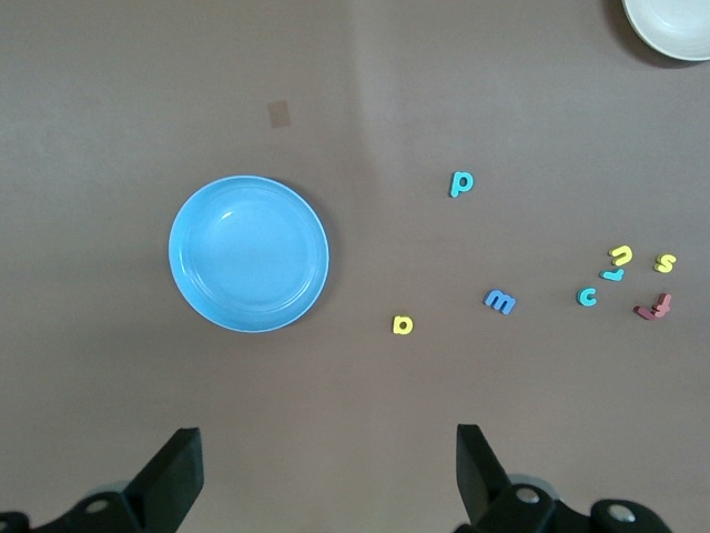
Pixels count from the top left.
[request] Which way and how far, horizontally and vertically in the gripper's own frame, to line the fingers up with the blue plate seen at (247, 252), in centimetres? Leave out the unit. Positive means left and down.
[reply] [+13.2, -5.2]
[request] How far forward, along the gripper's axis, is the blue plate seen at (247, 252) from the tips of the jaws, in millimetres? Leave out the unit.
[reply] 392
